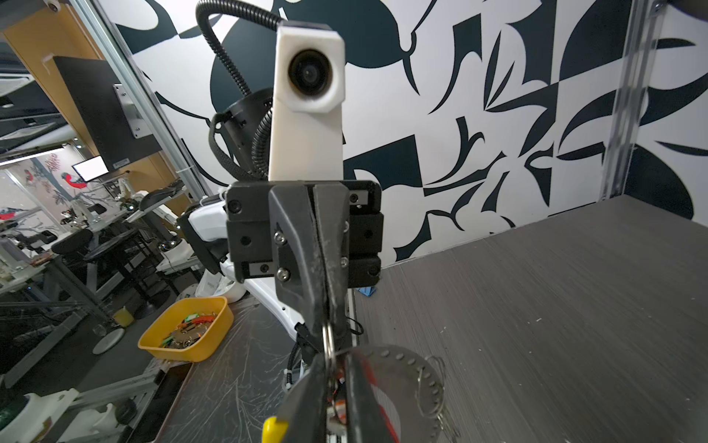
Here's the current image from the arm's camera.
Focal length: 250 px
Question: What's the z-distance of the spot at pixel (384,71) from the camera in m? Round it. Answer in a sentence.
Answer: It's about 0.54 m away.

Question: What's the z-distance of the spot at pixel (403,92) from the camera in m? Round it. Answer in a sentence.
Answer: It's about 0.56 m away.

Question: What's the z-distance of the spot at pixel (111,347) from the camera in m? Round it. Answer in a sentence.
Answer: It's about 2.17 m away.

Question: What's the z-distance of the spot at pixel (621,370) from the camera in m? Round it. Answer in a sentence.
Answer: It's about 0.35 m away.

Question: What's the z-distance of the spot at pixel (601,129) from the camera in m? Round it. Answer in a sentence.
Answer: It's about 0.61 m away.

